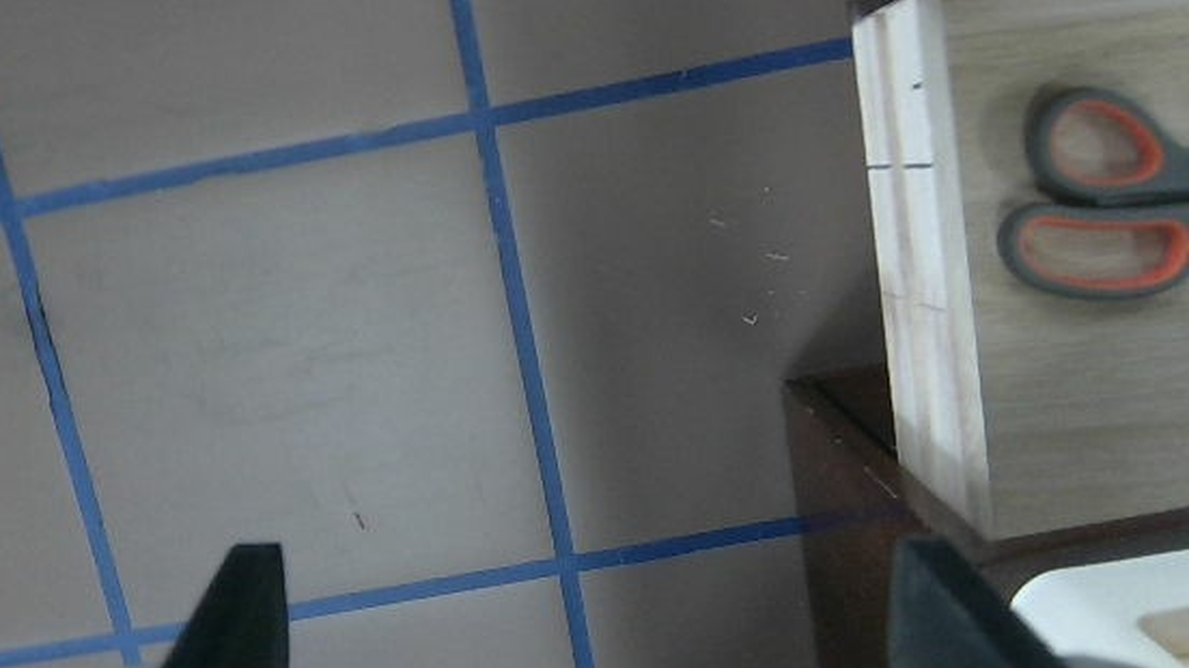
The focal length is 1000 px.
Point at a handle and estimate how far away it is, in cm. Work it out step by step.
Pixel: (1082, 253)
Edges: (1093, 210), (1093, 300)
Apparent size = 300 - 210 = 90 px
True size ≈ 3.5 cm
Depth = focal length × true size / apparent size = 1000 × 3.5 / 90 = 38.9 cm
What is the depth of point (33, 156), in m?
0.494
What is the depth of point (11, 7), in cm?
48.7
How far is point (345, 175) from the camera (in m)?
0.495
